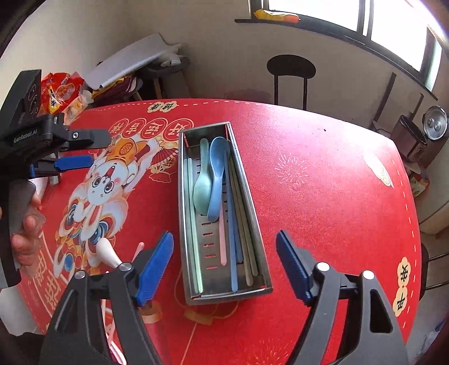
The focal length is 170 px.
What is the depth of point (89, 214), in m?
0.28
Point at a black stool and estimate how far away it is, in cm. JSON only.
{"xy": [291, 66], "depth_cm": 62.6}
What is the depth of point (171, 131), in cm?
37.8
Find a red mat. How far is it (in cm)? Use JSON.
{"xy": [322, 196], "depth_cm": 25.7}
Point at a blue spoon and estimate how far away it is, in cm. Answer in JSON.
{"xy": [217, 179], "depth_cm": 26.5}
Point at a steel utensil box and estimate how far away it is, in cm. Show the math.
Location: (254, 221)
Endpoints: (179, 220), (254, 206)
Span in the image = sqrt((254 - 179)^2 + (220 - 206)^2) = 76 px
True span ≈ 9.7 cm
Depth = focal length * true span / span in the image = 170 * 9.7 / 76 = 21.7 cm
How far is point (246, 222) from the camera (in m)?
0.24
